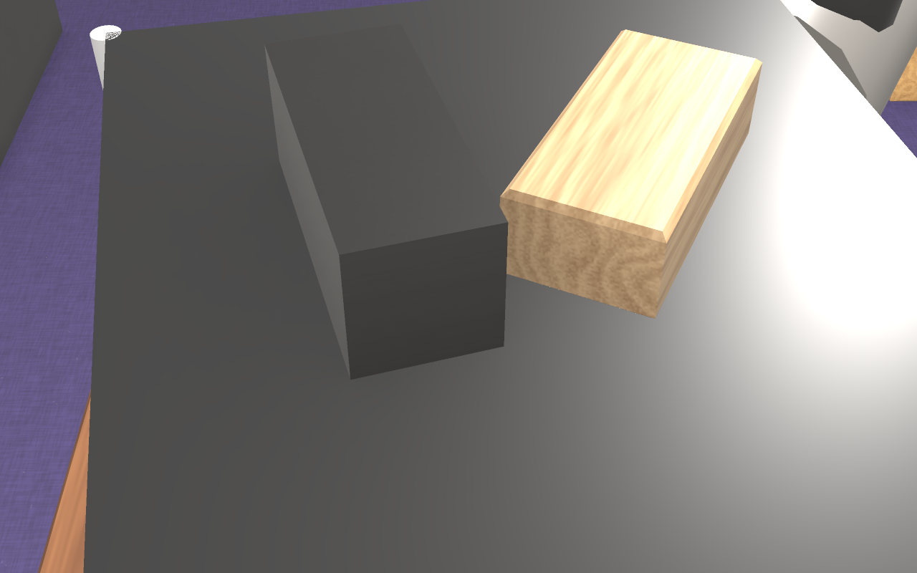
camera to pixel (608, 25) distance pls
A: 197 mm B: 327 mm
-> B
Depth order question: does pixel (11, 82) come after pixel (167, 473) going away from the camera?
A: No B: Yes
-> B
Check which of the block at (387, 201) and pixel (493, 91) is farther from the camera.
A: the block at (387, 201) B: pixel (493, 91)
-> B
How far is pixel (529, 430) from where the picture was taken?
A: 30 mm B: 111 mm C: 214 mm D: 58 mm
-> C
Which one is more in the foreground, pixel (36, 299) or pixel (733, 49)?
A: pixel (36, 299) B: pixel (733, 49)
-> B
